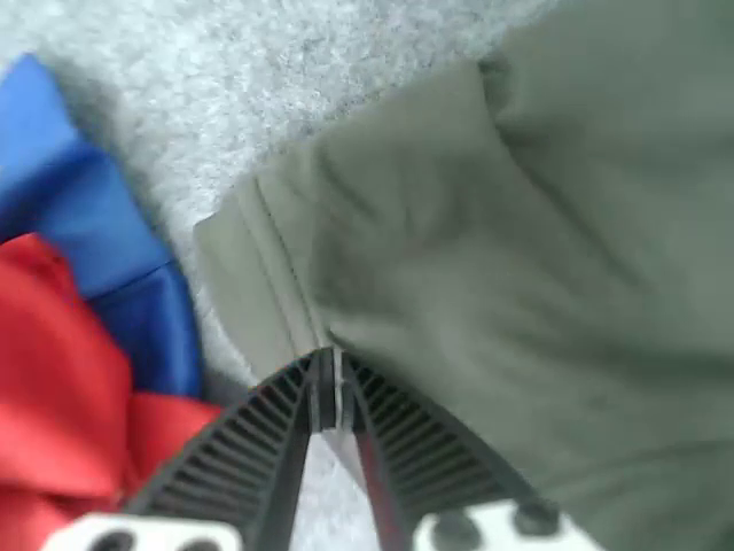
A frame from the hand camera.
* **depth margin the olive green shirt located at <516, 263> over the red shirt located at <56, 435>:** 3.6 cm
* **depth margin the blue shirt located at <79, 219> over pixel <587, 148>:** 2.6 cm
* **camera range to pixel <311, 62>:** 17.0 cm
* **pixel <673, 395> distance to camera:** 15.0 cm
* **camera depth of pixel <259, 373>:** 17.6 cm
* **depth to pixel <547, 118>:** 14.9 cm
